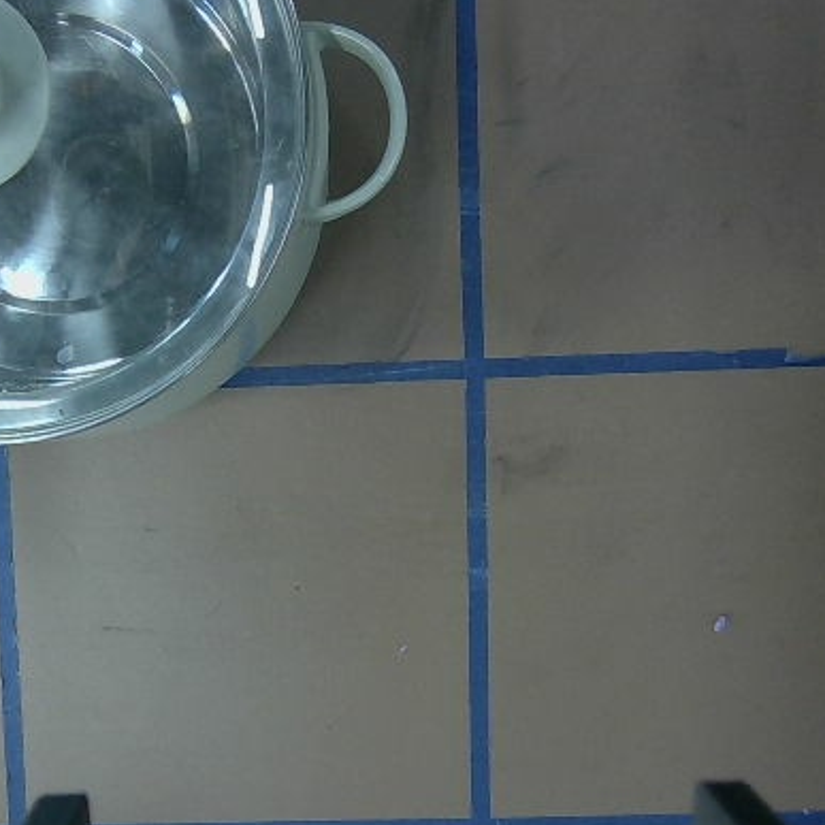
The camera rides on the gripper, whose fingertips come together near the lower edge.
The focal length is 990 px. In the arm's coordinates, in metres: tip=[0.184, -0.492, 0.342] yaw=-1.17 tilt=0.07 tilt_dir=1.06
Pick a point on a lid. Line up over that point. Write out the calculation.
Lid: pixel (54, 188)
Spot straight below the gripper: (369, 534)
Offset right in the image ≈ -0.129 m
Offset up in the image ≈ 0.158 m
Image right, in the arm's axes = (cos(yaw), sin(yaw)) = (cos(-1.17), sin(-1.17)) = (0.390, -0.921)
Image up, in the arm's axes = (-sin(yaw), cos(yaw)) = (0.921, 0.390)
Move = offset right × image right + offset up × image up = -0.129 × (0.390, -0.921) + 0.158 × (0.921, 0.390) = (0.095, 0.180) m
New position = tip + move = (0.184, -0.492) + (0.095, 0.180) = (0.279, -0.312) m
Length of the move = √(0.095² + 0.180²) = 0.204 m
Lined up before the move (within 0.02 m)? 0.204 ≥ 0.02, so no
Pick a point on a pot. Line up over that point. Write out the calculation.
Pot: pixel (288, 273)
Spot straight below the gripper: (369, 534)
Offset right in the image ≈ -0.030 m
Offset up in the image ≈ 0.118 m
Image right, in the arm's axes = (cos(yaw), sin(yaw)) = (cos(-1.17), sin(-1.17)) = (0.390, -0.921)
Image up, in the arm's axes = (-sin(yaw), cos(yaw)) = (0.921, 0.390)
Move = offset right × image right + offset up × image up = -0.030 × (0.390, -0.921) + 0.118 × (0.921, 0.390) = (0.097, 0.074) m
New position = tip + move = (0.184, -0.492) + (0.097, 0.074) = (0.281, -0.418) m
Length of the move = √(0.097² + 0.074²) = 0.122 m
Lined up before the move (within 0.02 m)? 0.122 ≥ 0.02, so no
